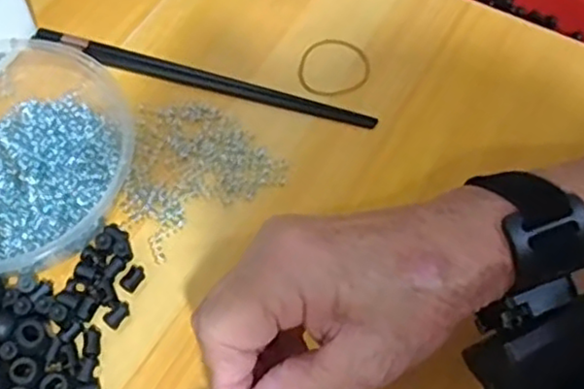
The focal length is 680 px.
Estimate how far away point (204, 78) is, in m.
0.445
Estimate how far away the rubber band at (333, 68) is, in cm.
45.0
